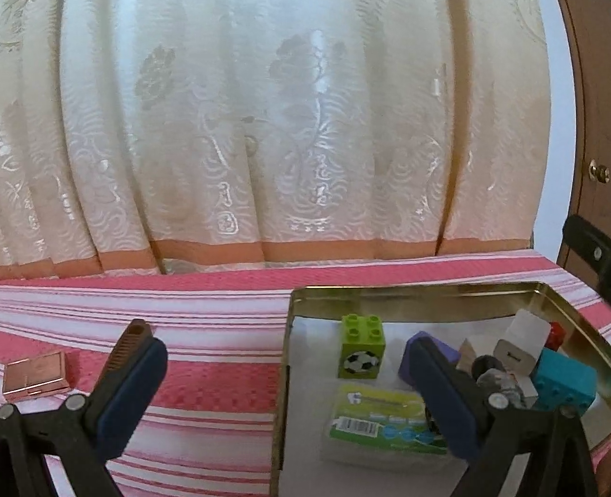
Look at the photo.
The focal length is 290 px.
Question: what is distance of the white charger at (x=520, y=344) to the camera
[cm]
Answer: Around 16.1 cm.

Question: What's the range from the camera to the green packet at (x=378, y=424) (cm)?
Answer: Somewhere near 13.9 cm.

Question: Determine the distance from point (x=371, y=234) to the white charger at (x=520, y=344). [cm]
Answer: ~26.7 cm

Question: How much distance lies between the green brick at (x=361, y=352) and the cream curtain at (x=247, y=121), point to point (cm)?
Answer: That's roughly 28.4 cm.

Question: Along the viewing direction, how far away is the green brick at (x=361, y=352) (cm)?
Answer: I'd say 19.4 cm.

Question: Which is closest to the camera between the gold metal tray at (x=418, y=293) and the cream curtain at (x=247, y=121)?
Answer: I'd say the gold metal tray.

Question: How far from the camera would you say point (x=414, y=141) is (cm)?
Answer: Estimated at 35.7 cm.

